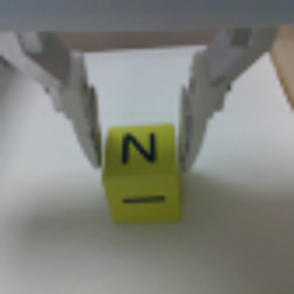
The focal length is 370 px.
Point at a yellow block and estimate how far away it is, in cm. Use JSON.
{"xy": [141, 169], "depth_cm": 16.2}
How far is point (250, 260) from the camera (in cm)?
16.7
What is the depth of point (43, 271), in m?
0.171
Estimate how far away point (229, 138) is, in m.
0.223
